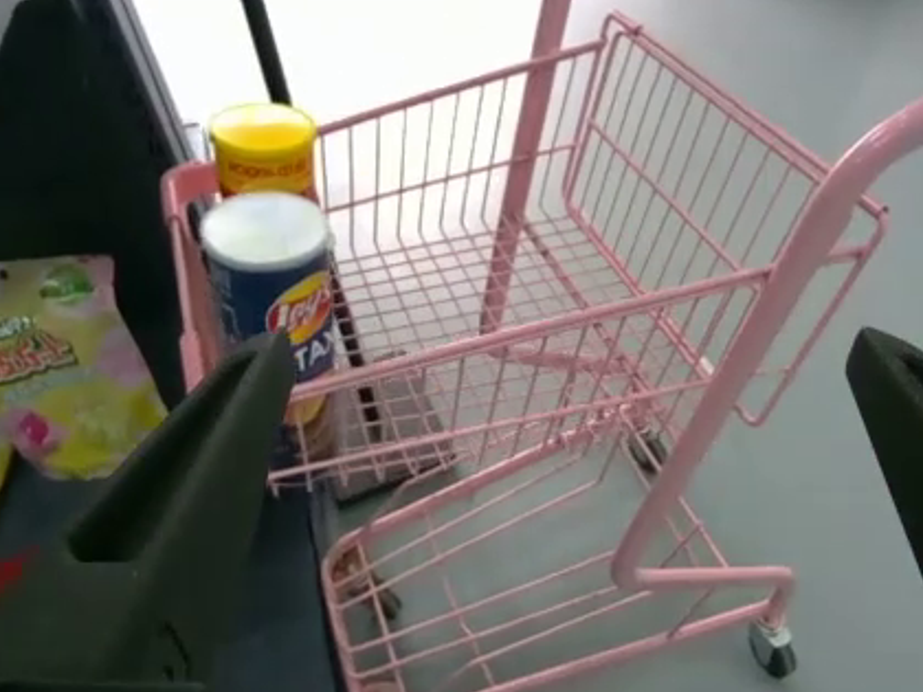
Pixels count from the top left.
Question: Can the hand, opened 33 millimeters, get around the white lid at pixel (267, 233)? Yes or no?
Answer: no

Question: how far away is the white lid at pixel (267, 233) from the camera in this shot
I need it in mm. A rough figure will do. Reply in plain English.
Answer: Roughly 397 millimeters from the viewpoint.

